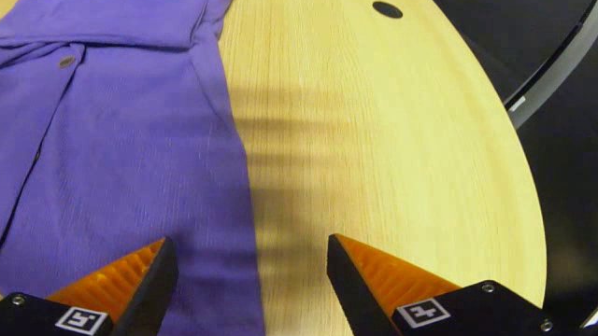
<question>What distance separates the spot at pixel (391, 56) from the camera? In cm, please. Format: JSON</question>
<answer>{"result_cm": 35.1}</answer>
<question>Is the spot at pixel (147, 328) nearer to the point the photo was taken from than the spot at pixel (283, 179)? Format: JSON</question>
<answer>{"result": true}</answer>
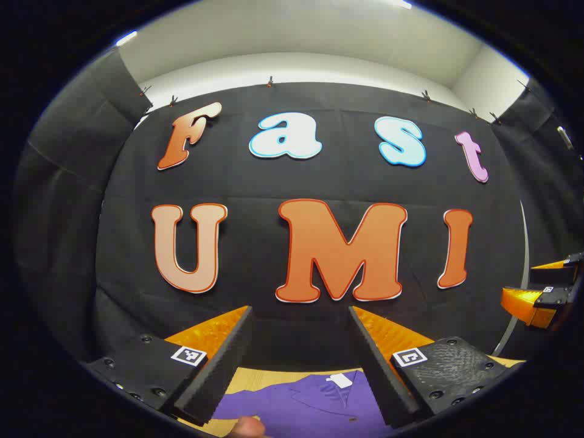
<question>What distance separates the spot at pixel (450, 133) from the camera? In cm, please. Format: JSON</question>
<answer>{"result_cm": 55.4}</answer>
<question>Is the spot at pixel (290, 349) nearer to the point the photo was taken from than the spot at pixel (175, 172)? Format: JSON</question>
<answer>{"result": true}</answer>
